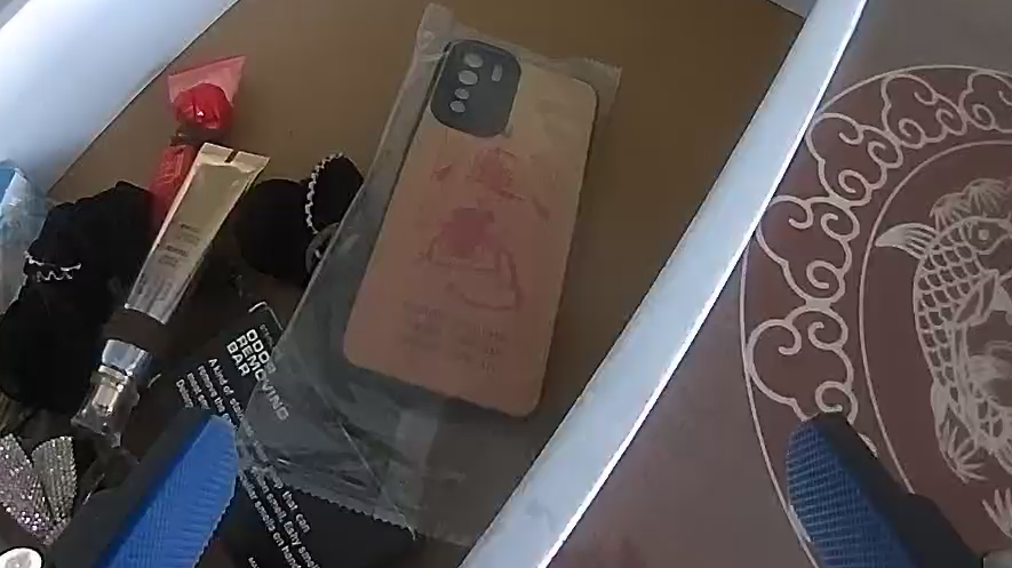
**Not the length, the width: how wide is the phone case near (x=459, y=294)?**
It measures about 7.2 centimetres.

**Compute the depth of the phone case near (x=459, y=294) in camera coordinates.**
About 25.3 centimetres.

